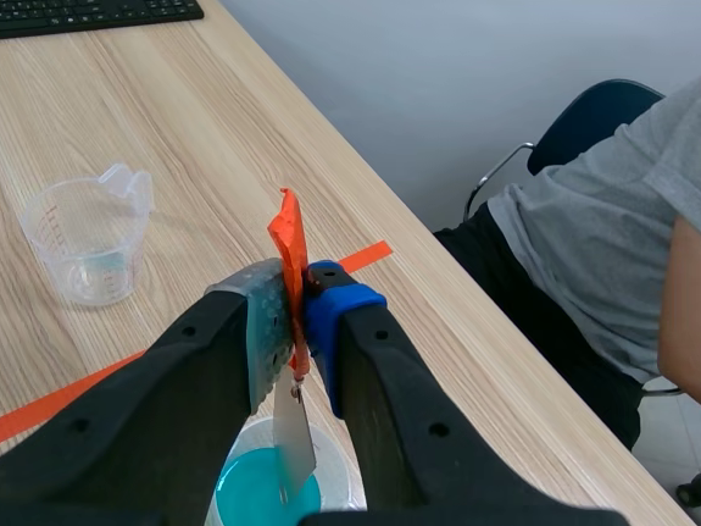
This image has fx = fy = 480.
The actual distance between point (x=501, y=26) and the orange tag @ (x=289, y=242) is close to 872mm.
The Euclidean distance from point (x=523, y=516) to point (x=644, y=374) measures 835mm.
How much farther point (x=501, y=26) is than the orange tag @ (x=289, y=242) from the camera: 719mm.
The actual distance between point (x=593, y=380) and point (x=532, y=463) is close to 349mm.
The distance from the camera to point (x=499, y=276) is 798mm.
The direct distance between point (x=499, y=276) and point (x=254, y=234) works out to 450mm.
